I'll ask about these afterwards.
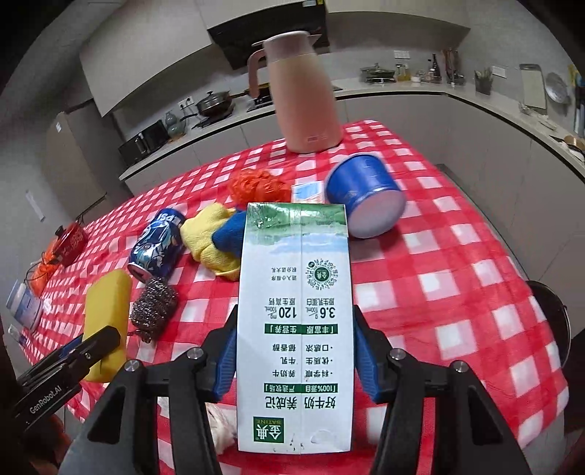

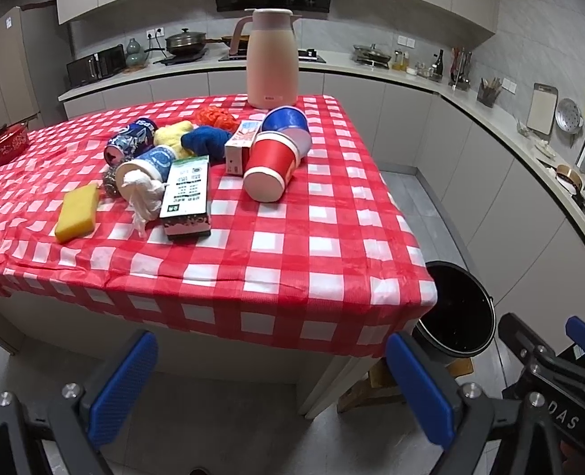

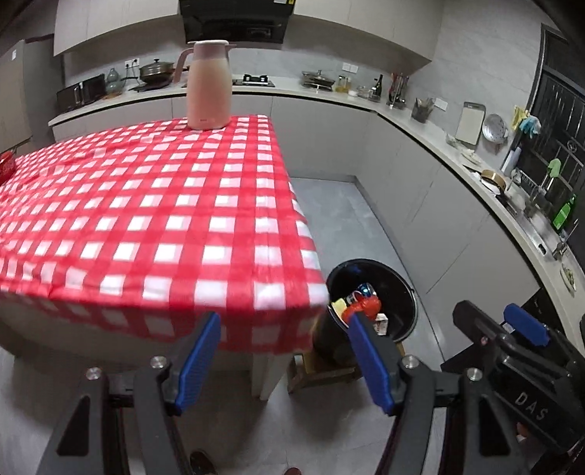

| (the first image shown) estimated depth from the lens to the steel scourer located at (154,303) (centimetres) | 21 |
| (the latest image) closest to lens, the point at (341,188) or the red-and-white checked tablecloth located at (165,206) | red-and-white checked tablecloth located at (165,206) |
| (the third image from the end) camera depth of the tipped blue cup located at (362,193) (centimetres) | 19 |
